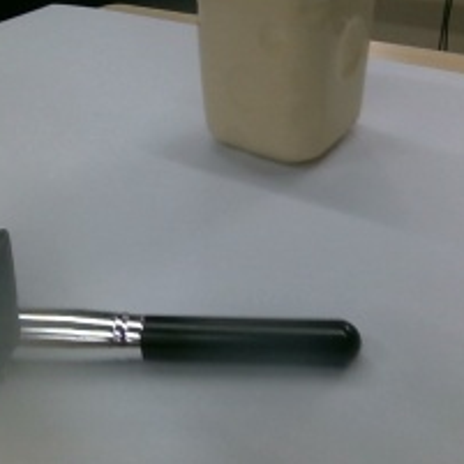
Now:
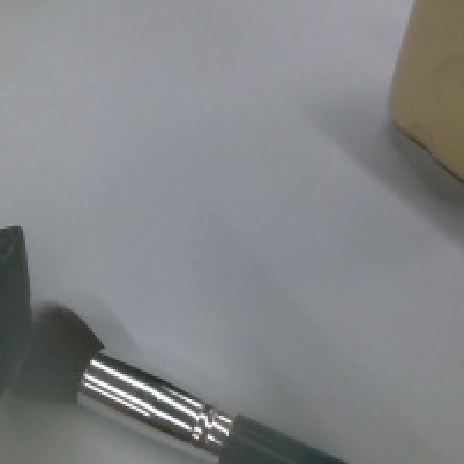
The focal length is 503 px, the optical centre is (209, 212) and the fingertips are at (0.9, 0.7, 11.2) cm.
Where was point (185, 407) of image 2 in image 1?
[102, 320]
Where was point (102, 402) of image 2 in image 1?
[38, 346]
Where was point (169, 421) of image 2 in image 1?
[94, 337]
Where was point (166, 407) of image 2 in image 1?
[87, 326]
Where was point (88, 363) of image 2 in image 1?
[18, 319]
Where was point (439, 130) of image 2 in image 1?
[243, 125]
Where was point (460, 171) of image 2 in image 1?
[267, 152]
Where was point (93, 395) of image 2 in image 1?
[30, 343]
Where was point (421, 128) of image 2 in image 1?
[233, 130]
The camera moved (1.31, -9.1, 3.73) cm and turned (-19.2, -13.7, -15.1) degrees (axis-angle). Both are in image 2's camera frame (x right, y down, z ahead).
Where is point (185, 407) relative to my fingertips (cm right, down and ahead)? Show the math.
Match in image 1: (102, 320)
Lens distortion: small
Corrected for the turn = (102, 320) rotated by (19.2, 13.7, 15.1) degrees = (222, 135)
Shift in y = 135 - 407 = -272 px
Pixels from centre = 135 - 212 = -77 px
Depth = (focal length * move down - pixels from centre * move ahead) / shift = (503 * (-9.1) - (-77) * 3.73) / (-272) = (-4577.3 - (-287.21)) / (-272) = -4290.09 / (-272) = 15.8 cm
Right of the camera = (x - centre x) * depth / focal length = (185 - 209) * 15.8 / 503 = -0.8 cm
Down from the camera = (y - centre y) * depth / focal length = (407 - 212) * 15.8 / 503 = 6.1 cm
From the fingertips = (right, down, depth) - fingertips = (-0.8, 6.1, 15.8) - (0.9, 0.7, 11.2) = (-1.7, 5.4, 4.6) cm
Would the fingertips close on that exact spot? no
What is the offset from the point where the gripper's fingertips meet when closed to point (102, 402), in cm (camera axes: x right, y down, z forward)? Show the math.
Match in image 1: (38, 346)
Lens distortion: small
Corrected for the turn = (38, 346) rotated by (19.2, 13.7, 15.1) degrees = (161, 143)
Shift in y = 143 - 402 = -259 px
Pixels from centre = 143 - 212 = -69 px
Depth = (focal length * move down - pixels from centre * move ahead) / shift = (503 * (-9.1) - (-69) * 3.73) / (-259) = (-4577.3 - (-257.37)) / (-259) = -4319.93 / (-259) = 16.7 cm
Right of the camera = (x - centre x) * depth / focal length = (102 - 209) * 16.7 / 503 = -3.6 cm
Down from the camera = (y - centre y) * depth / focal length = (402 - 212) * 16.7 / 503 = 6.3 cm
From the fingertips = (right, down, depth) - fingertips = (-3.6, 6.3, 16.7) - (0.9, 0.7, 11.2) = (-4.5, 5.6, 5.5) cm
Would the fingertips close on that exact spot? no
